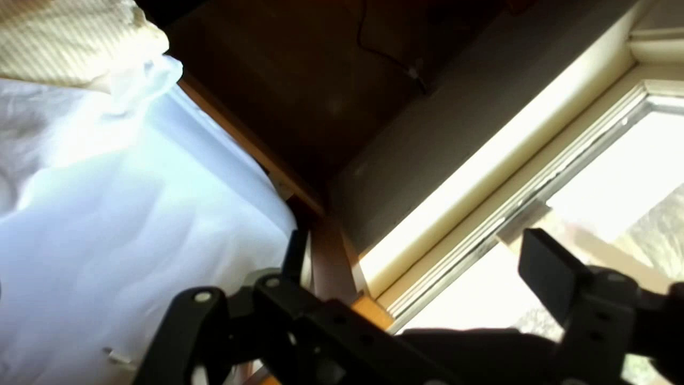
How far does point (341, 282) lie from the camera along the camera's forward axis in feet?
1.926

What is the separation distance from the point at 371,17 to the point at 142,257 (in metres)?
1.015

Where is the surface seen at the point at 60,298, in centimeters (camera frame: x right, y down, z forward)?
(-41.3, 15.1, 57.2)

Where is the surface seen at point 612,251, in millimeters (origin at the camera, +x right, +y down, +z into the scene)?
(421, 89, 618)

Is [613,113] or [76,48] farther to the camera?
[613,113]

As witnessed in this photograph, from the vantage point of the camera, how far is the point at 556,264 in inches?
5.27

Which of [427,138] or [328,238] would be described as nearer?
[328,238]

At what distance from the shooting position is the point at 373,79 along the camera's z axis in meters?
1.308

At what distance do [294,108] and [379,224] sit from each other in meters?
0.665

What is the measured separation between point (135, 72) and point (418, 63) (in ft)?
3.205

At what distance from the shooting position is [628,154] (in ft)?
2.289

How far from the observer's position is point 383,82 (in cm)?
131.2

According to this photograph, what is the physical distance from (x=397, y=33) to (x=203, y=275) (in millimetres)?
1012

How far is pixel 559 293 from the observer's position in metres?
0.133

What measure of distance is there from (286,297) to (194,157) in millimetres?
513

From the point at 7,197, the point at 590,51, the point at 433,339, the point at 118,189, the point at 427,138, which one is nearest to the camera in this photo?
the point at 433,339

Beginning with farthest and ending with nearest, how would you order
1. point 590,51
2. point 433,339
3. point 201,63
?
point 201,63 → point 590,51 → point 433,339

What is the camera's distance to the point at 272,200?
2.320 ft

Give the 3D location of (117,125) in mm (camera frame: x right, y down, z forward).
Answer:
(-283, -87, 489)

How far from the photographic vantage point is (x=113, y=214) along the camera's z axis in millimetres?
534

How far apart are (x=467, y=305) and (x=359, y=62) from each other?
85.4 cm

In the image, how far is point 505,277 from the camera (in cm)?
73.4

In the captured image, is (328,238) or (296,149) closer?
(328,238)
